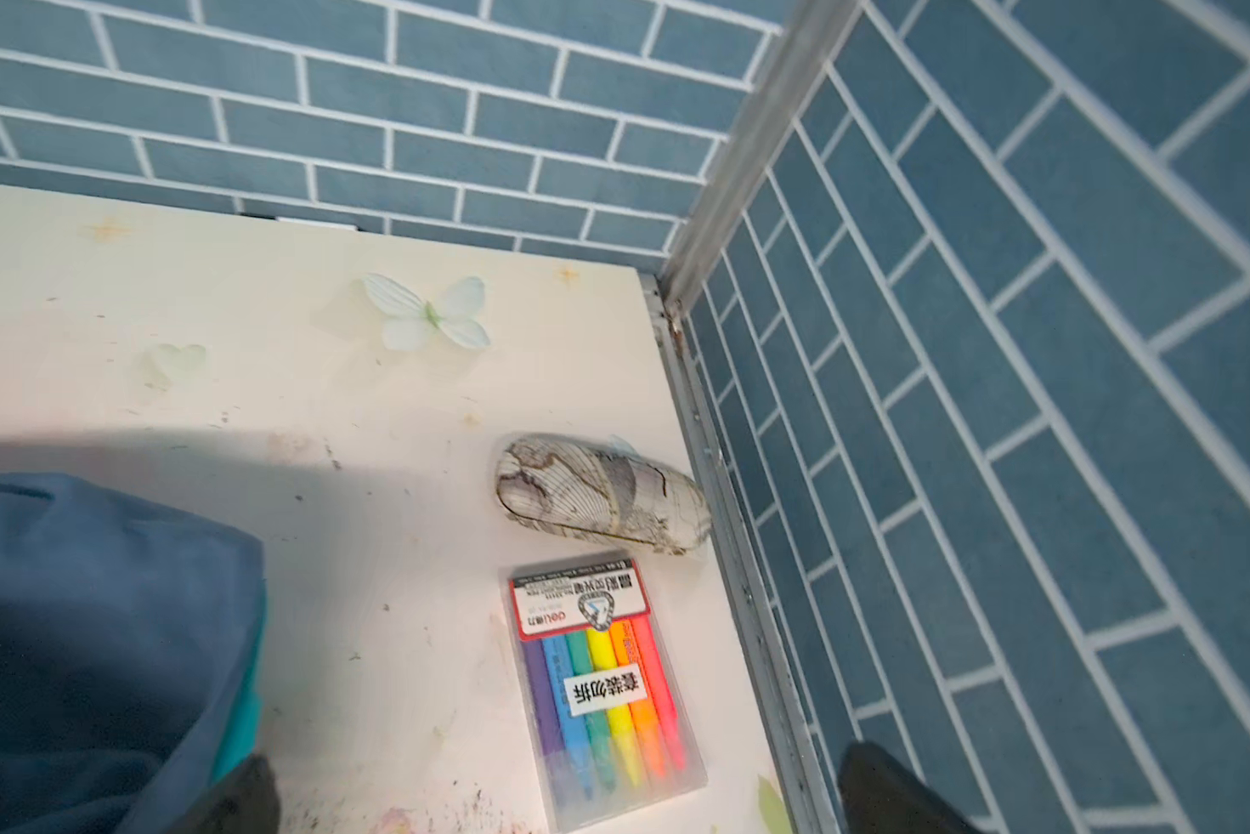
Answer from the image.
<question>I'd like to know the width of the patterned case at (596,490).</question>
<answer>About 69 mm across.</answer>
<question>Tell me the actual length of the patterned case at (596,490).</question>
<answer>I'd put the patterned case at (596,490) at 162 mm.</answer>
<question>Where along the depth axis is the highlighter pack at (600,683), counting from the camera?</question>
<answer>I'd say 356 mm.</answer>
